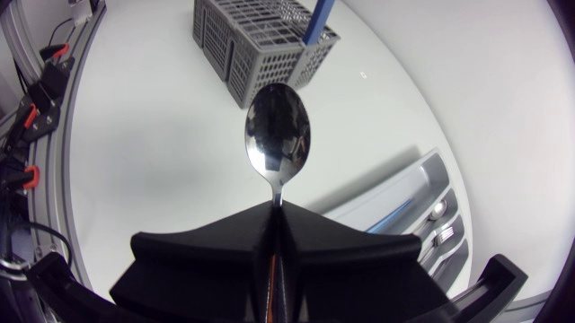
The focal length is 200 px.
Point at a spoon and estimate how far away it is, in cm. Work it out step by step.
Location: (276, 121)
Edges: (246, 145), (309, 145)
Size in pixels = 309 − 246 = 63 px
True size ≈ 3.4 cm
Distance = focal length × true size ÷ size in pixels = 200 × 3.4 ÷ 63 = 10.8 cm
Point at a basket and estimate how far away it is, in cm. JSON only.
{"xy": [268, 54], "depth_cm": 20.7}
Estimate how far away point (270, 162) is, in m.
0.11
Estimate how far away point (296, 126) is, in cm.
10.9
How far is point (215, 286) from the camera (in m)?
0.03
